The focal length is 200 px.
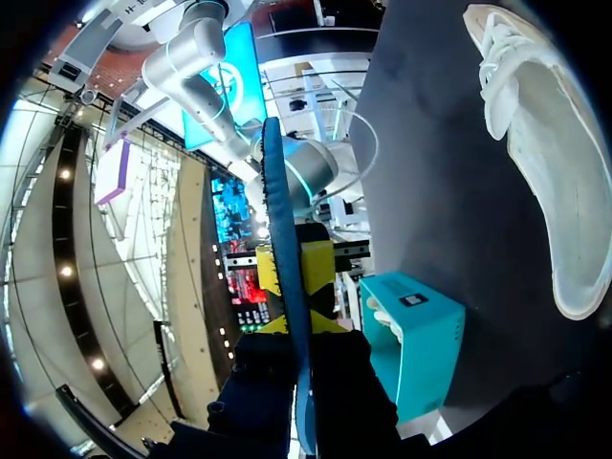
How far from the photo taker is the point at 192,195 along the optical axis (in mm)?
5316

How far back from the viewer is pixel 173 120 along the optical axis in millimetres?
2473

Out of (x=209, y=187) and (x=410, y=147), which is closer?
(x=410, y=147)

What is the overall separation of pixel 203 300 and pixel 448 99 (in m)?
6.140

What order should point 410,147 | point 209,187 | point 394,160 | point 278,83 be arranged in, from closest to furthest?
point 410,147 → point 394,160 → point 278,83 → point 209,187

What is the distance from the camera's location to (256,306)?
645.1cm

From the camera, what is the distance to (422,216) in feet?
1.361

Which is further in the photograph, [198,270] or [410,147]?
[198,270]

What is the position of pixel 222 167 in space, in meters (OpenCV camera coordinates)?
(-2.661, -2.176, 5.990)

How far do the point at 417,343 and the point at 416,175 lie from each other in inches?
14.01

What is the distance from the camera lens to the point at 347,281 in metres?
2.405

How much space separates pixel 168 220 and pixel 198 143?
441.1 cm

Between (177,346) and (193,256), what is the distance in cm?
255.9

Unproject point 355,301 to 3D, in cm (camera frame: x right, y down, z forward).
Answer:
(55.2, 72.3, 204.6)

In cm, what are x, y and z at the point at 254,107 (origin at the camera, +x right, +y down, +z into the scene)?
(-33.0, -85.6, 114.5)

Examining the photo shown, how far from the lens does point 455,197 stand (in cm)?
27.5

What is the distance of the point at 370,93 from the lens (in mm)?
505

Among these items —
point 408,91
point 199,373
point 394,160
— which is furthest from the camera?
point 199,373

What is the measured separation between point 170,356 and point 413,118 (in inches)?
227.28

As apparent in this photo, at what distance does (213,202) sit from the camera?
6.156 metres

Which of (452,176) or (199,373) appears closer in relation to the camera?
(452,176)

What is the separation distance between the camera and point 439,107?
240mm

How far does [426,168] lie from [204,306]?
6080 millimetres
